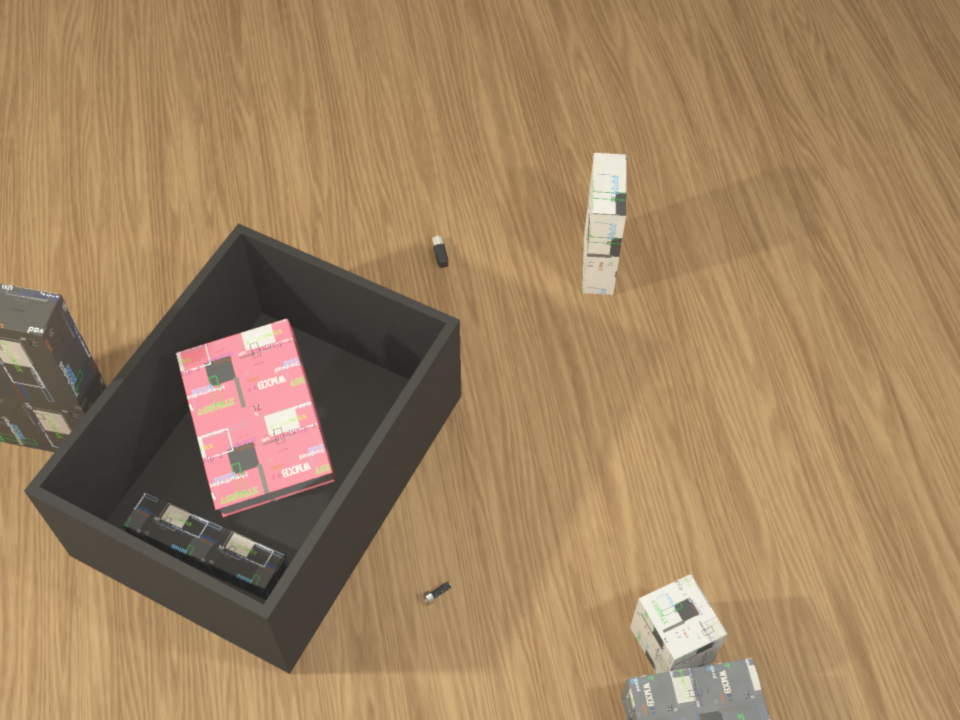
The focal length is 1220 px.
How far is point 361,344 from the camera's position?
1.520 meters

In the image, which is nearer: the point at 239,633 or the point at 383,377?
the point at 239,633

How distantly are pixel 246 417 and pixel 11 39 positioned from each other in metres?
0.893

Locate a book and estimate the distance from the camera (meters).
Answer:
[255, 418], 1.331 meters

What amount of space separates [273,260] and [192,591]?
41.7 centimetres

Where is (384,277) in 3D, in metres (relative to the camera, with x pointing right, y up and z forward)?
(-0.127, 0.110, 1.621)

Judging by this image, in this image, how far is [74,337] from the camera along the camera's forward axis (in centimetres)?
130.9

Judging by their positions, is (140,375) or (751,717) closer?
(751,717)

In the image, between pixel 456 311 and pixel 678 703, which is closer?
pixel 678 703

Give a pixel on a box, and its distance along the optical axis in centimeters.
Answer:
(677, 627), 127.0 centimeters

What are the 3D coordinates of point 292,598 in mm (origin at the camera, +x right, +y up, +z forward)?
(-190, -242, 1236)

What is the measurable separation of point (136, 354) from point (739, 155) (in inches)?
35.12

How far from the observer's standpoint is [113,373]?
1.540 metres

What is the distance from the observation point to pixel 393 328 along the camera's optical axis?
1.447 meters

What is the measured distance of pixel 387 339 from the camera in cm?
147.6

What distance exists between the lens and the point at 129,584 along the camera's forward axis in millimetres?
1372

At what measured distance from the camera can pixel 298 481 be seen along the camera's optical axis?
130.4 cm

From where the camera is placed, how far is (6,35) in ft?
6.118

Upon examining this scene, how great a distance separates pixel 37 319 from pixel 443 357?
435 mm
